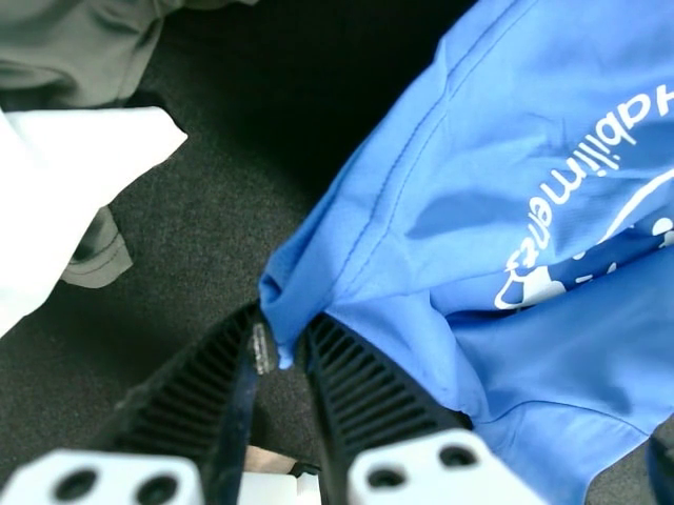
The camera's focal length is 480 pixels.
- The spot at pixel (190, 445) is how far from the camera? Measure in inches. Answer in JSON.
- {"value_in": 3.2}
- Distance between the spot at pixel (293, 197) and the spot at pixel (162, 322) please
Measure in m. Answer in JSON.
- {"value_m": 0.098}
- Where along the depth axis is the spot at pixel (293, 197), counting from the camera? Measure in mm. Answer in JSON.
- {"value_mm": 232}
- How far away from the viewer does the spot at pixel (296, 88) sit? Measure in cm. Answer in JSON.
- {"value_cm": 21.7}
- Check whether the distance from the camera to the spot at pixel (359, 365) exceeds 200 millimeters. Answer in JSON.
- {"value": false}
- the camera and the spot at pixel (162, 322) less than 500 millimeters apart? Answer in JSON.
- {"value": true}
